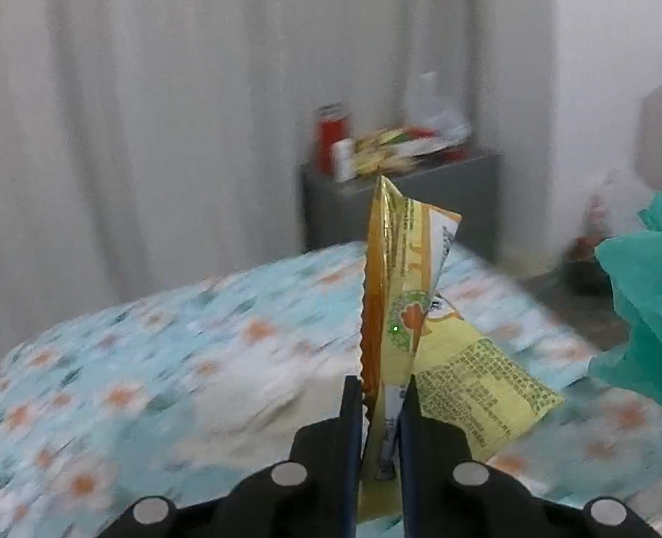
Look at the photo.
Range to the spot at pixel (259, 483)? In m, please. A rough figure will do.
Around 0.07 m.
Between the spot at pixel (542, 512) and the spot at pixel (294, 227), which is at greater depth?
The spot at pixel (294, 227).
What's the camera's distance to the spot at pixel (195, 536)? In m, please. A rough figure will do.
Around 0.07 m.
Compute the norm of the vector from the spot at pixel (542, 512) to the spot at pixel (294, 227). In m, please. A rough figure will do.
Around 1.25 m.
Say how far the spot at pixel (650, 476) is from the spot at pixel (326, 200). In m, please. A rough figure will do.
Around 1.02 m.
